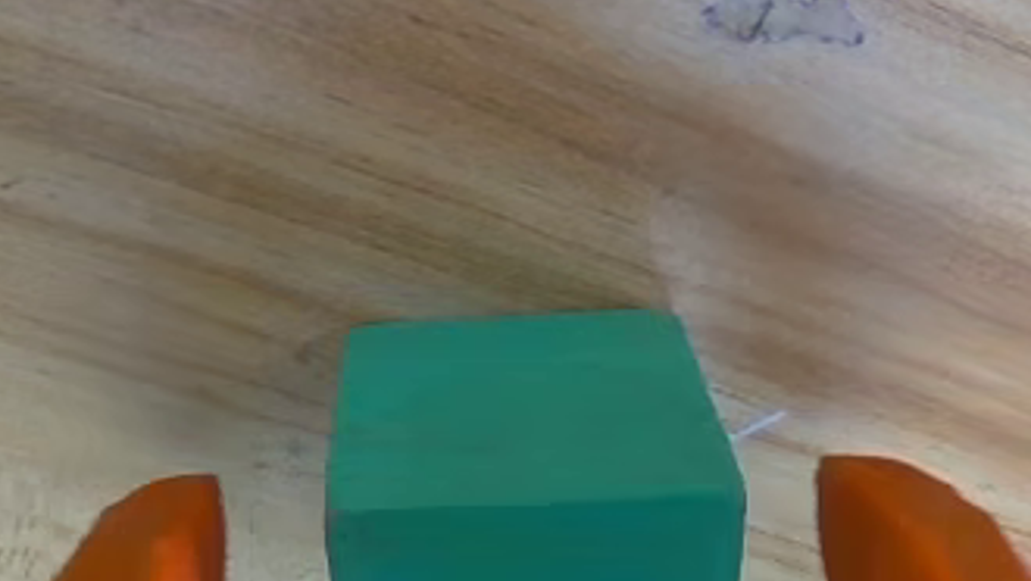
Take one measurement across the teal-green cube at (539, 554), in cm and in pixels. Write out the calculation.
Real size ≈ 3.8 cm
Opposite edges: (332, 566), (741, 544)
Apparent size = √((741 - 332)² + (566 - 544)²) = 410 px
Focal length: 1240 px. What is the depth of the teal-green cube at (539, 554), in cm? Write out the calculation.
Depth = focal length · real size / apparent size = 1240 · 3.8 / 410 = 11.5 cm
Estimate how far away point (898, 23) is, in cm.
13.2
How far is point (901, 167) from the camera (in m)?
0.140
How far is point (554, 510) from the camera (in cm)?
11.3
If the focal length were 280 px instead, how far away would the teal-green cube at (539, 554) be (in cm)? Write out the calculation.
Depth = focal length · real size / apparent size = 280 · 3.8 / 410 = 2.6 cm
